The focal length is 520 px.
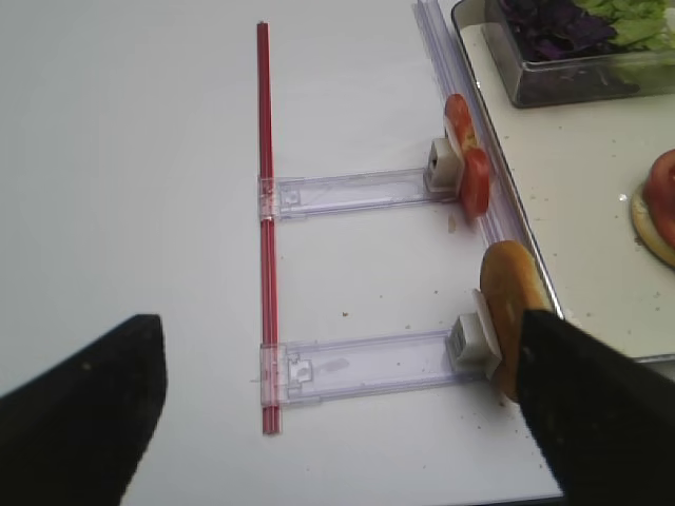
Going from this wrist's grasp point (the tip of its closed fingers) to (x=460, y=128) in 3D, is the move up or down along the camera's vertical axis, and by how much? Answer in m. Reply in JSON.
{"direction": "up", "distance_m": 0.099}

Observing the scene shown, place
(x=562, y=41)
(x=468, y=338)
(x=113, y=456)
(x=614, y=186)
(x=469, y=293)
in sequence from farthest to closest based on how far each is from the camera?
(x=562, y=41) → (x=614, y=186) → (x=469, y=293) → (x=468, y=338) → (x=113, y=456)

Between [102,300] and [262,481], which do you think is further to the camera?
[102,300]

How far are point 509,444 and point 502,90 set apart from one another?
0.986 feet

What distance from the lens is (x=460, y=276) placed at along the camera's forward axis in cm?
36.4

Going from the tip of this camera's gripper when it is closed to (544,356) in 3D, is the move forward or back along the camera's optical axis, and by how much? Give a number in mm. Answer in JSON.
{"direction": "back", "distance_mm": 25}

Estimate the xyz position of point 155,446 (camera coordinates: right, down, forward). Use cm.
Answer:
(-3.5, 4.1, 9.9)

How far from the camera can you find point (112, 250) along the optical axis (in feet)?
1.269

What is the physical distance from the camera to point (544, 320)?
10.6 centimetres

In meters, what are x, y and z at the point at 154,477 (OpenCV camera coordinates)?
(-0.035, 0.047, 0.099)

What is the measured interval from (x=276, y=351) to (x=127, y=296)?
0.116 meters

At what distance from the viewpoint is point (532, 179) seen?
407 millimetres

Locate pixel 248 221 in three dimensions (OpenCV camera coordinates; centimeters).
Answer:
(-6.9, -0.5, 39.7)

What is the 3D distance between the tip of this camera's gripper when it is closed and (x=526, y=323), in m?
0.041

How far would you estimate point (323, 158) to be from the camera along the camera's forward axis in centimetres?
43.0

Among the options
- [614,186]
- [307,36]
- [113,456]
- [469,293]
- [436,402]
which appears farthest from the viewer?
[307,36]

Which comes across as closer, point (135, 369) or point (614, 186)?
point (135, 369)

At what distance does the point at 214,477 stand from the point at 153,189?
225mm

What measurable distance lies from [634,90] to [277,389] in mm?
384

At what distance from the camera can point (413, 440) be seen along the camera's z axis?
0.307 metres

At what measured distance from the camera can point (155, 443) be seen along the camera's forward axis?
0.325ft

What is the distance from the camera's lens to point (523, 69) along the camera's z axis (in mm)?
420

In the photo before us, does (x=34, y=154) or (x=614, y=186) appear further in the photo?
(x=34, y=154)

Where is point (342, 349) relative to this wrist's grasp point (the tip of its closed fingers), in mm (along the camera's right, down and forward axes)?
(1, 51, 217)

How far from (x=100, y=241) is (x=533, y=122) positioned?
0.361 m

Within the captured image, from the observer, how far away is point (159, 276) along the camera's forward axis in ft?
1.224

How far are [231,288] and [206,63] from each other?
248 mm
